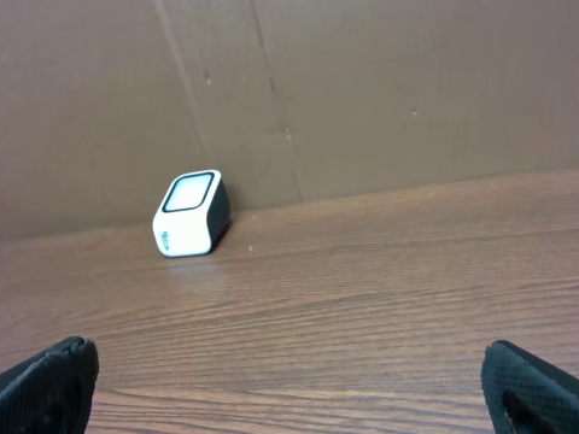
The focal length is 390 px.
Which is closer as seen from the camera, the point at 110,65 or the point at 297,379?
the point at 297,379

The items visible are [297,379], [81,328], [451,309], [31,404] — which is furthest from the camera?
[81,328]

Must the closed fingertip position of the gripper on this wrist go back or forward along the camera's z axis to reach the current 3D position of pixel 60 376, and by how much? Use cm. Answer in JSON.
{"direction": "back", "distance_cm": 1.7}

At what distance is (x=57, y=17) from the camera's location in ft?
2.016

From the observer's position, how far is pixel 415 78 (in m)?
0.539

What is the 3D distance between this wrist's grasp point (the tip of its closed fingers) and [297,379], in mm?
255

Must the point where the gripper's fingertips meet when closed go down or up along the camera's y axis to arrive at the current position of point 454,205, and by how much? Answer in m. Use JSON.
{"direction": "up", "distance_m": 0.050}

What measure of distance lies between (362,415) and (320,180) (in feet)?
1.359

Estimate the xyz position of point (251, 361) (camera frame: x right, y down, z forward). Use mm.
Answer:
(-35, 133, 361)

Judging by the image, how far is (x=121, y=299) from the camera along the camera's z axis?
0.520m

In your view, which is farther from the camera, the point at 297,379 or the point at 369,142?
the point at 369,142

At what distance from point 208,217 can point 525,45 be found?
0.478 meters

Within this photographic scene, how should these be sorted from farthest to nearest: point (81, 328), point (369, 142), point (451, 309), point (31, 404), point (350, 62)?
point (369, 142)
point (350, 62)
point (81, 328)
point (451, 309)
point (31, 404)

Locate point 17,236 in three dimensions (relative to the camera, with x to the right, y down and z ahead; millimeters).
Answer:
(-612, 45, 886)

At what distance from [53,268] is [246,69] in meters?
0.465

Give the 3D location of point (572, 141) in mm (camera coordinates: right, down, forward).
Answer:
(393, -105, 530)

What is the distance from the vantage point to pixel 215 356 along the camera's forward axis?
379mm

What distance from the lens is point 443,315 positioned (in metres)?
0.354

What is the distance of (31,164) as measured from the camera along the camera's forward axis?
30.47 inches

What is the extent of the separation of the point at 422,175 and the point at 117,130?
523mm

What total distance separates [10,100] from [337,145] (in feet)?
1.964

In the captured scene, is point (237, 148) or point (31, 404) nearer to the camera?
point (31, 404)

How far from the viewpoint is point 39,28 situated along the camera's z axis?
0.630 m

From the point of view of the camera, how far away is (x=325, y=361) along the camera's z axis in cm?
33.9

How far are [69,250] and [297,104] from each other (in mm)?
498

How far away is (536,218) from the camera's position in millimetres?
454

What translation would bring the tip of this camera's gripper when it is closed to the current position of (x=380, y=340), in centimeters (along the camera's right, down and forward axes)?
(7.9, 7.5, 25.0)
